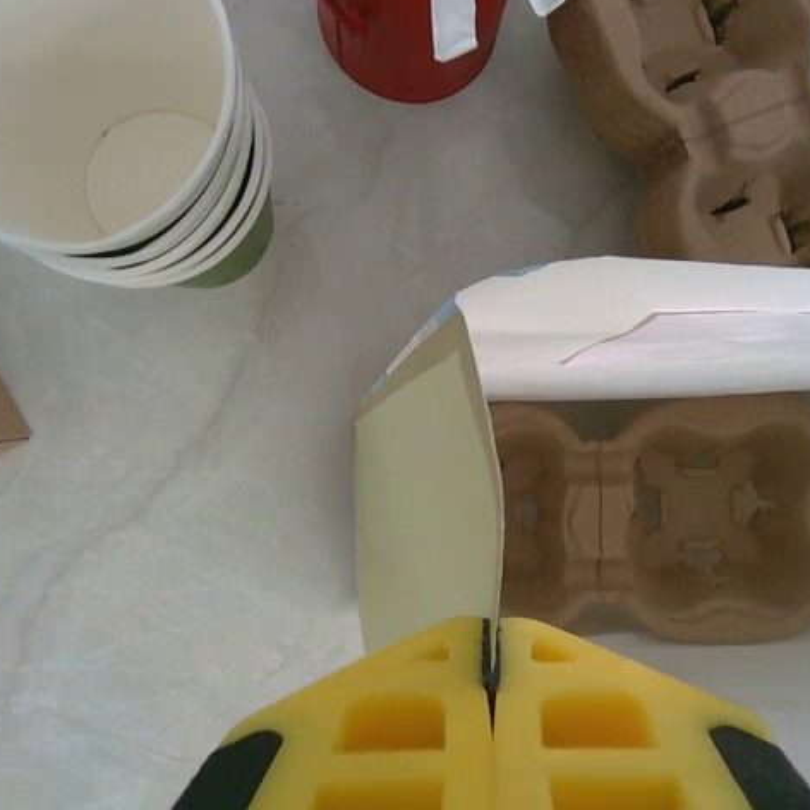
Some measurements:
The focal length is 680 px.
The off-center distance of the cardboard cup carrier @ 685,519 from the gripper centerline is 10cm to the right.
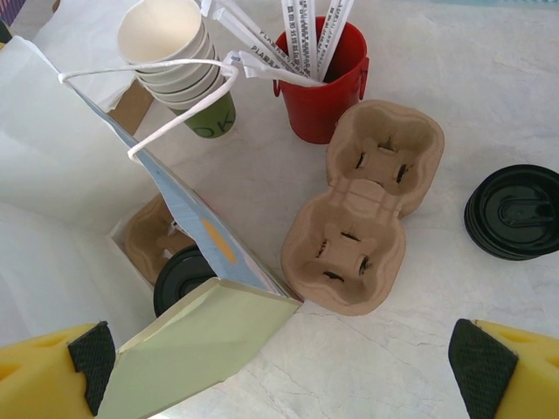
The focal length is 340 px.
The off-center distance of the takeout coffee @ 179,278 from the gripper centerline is 8cm to the left.
